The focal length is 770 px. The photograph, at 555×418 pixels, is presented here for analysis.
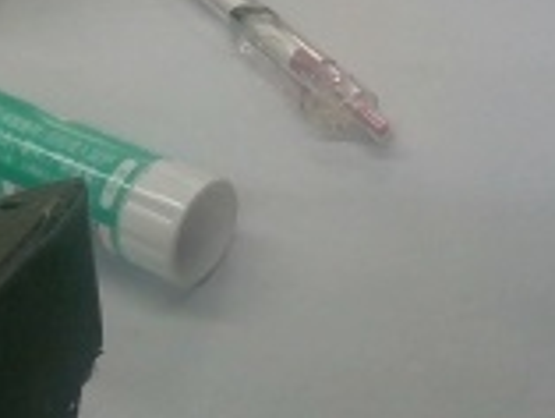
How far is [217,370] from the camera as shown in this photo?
0.165 meters

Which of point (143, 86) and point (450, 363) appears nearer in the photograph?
point (450, 363)

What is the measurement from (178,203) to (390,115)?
72 mm

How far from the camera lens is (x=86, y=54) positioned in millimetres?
238

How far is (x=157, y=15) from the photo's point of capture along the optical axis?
9.69 inches

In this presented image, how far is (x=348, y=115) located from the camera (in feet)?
0.649

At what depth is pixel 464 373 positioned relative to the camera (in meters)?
0.157

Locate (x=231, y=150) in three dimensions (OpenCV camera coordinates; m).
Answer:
(-0.012, -0.015, 0.205)

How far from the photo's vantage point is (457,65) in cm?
21.6

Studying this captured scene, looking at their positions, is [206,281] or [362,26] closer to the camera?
[206,281]

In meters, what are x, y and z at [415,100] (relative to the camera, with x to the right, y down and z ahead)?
(0.038, -0.029, 0.209)

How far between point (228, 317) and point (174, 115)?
6.9cm

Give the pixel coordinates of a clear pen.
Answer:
(256, 26)

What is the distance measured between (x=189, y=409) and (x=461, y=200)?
81mm

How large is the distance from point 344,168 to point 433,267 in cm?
3.7

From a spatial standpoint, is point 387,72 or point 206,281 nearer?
point 206,281

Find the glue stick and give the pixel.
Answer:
(51,171)

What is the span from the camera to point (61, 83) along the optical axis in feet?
0.759

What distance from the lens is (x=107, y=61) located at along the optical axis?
235 millimetres
